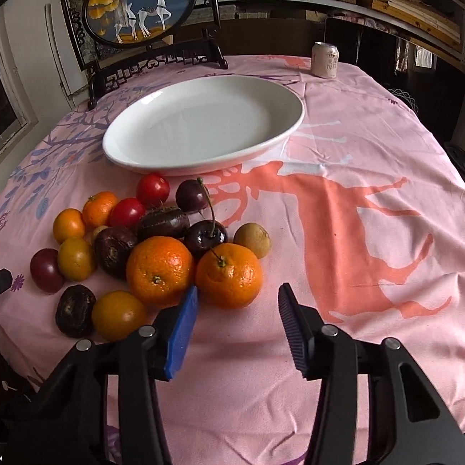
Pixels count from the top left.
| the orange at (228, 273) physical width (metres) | 0.038 |
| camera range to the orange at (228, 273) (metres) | 0.117 |
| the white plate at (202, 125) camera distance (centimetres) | 25.9 |
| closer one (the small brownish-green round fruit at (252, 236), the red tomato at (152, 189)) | small brownish-green round fruit |
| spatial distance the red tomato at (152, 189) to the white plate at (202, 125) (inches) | 5.4 |
